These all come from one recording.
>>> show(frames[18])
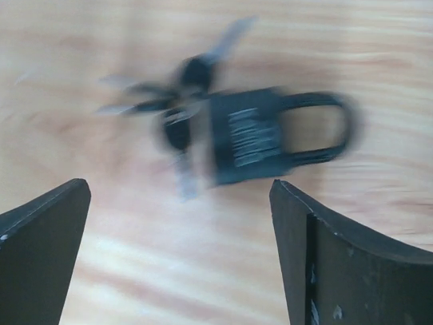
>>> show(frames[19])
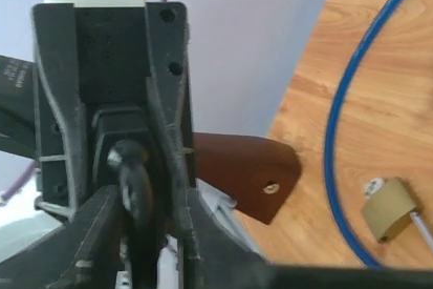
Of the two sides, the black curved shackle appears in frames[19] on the left.
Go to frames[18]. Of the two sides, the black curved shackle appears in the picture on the right.
